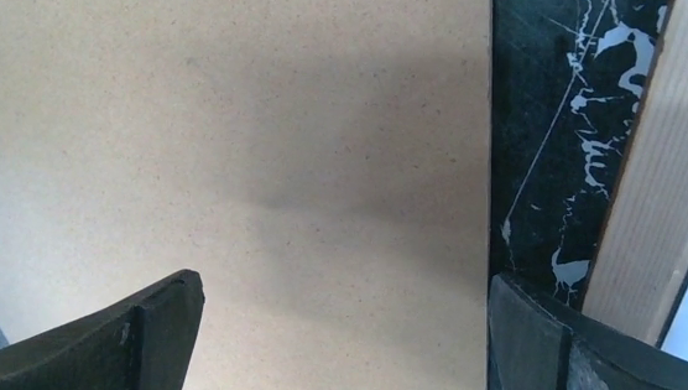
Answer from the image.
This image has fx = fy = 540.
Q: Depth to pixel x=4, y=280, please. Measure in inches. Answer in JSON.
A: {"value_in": 12.1}
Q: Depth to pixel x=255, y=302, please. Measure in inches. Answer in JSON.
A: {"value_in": 8.1}
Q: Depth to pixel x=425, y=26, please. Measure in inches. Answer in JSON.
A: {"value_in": 4.9}
